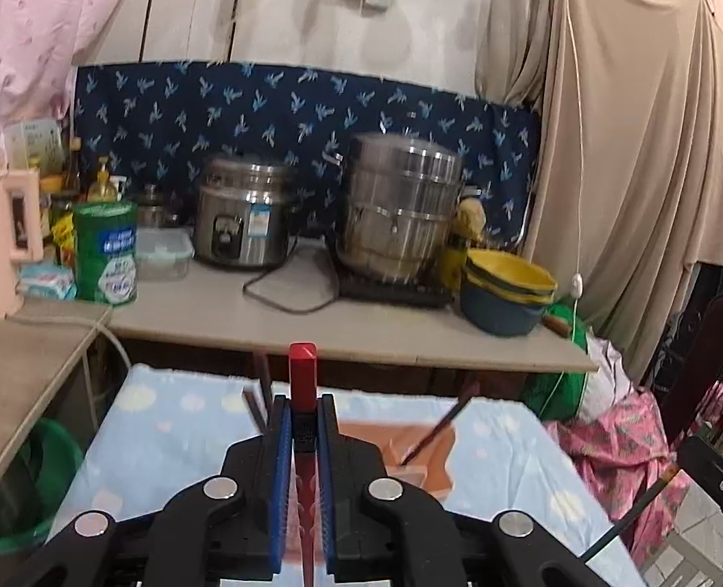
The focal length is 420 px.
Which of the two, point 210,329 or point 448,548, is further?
point 210,329

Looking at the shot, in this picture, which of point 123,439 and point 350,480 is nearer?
point 350,480

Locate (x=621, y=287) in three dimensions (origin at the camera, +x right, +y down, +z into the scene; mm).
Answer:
(930, -23, 1291)

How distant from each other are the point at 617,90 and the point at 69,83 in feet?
5.499

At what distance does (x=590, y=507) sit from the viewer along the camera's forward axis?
496mm

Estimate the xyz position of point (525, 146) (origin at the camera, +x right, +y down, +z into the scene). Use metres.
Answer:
(0.531, -0.460, 1.212)

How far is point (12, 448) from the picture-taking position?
1.043 ft

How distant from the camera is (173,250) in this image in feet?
2.783

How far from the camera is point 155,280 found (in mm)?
834

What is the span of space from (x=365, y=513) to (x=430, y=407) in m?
0.623

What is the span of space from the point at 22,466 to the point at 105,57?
118.1 cm

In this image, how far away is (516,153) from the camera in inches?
47.36

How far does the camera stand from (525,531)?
6.2cm

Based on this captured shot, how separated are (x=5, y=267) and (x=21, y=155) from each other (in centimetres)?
49.9

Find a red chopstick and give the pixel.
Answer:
(302, 392)

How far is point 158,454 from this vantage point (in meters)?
0.433

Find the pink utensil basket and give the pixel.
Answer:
(406,440)

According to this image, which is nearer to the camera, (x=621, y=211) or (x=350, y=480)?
(x=350, y=480)

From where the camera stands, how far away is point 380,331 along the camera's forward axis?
84.3cm
